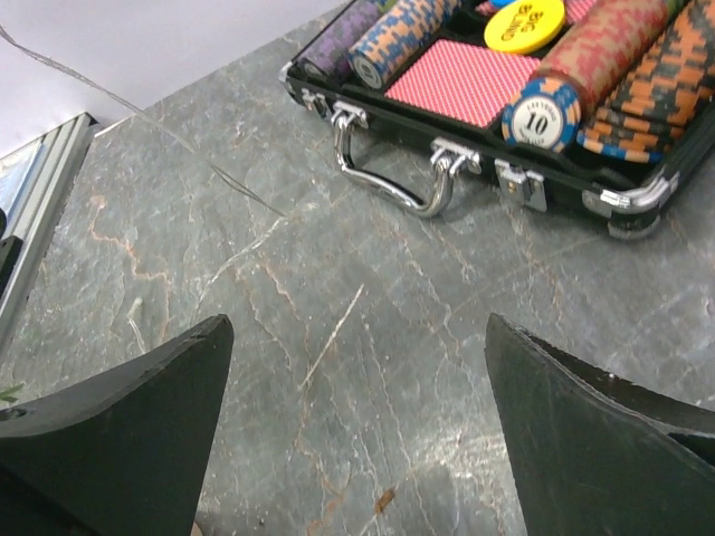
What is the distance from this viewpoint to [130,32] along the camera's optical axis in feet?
1.849

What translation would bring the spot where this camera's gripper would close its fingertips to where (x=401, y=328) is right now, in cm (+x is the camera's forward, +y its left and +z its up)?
(10.7, -2.3, -1.5)

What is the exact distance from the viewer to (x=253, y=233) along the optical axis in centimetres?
35.3

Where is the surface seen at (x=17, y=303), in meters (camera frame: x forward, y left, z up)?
(0.448, 0.317, -0.033)

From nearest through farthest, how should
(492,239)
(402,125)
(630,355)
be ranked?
(630,355)
(492,239)
(402,125)

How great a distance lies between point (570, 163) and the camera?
0.716 ft

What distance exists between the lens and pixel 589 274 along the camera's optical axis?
0.227 m

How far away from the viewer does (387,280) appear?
0.277m

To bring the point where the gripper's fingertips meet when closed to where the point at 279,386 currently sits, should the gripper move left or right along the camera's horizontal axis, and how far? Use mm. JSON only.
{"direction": "left", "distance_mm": 44}

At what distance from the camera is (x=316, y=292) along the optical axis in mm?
296

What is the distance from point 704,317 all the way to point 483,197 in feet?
0.410

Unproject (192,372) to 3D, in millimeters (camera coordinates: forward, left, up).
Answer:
(115, 39, -25)

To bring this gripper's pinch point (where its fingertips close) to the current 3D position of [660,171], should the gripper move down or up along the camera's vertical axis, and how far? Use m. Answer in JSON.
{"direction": "up", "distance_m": 0.058}

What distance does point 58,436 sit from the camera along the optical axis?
6.6cm

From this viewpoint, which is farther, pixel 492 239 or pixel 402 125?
pixel 402 125

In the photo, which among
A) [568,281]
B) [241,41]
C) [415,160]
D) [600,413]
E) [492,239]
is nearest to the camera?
[600,413]

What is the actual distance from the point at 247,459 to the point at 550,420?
7.77 inches

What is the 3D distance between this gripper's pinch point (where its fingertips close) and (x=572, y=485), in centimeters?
7.6

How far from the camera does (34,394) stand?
36.5 cm

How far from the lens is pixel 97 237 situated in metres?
0.451

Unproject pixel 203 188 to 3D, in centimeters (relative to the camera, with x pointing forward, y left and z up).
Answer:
(41.4, 13.1, 6.8)

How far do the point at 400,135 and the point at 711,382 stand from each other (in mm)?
206

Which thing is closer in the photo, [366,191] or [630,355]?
[630,355]

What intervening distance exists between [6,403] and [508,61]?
44.2 centimetres

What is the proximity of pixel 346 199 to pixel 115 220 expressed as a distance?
253 mm

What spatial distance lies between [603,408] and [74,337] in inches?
15.96

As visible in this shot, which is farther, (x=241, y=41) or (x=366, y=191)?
(x=241, y=41)
